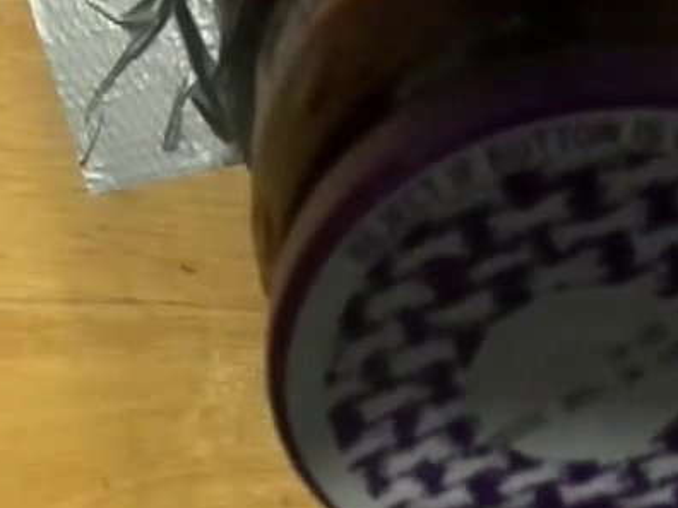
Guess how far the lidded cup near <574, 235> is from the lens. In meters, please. approx. 0.117m
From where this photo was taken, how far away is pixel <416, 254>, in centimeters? approx. 11.8cm
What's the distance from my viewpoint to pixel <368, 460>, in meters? approx. 0.132m
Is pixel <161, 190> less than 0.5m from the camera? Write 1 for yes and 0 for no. 1
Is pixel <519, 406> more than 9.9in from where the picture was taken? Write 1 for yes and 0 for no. 0
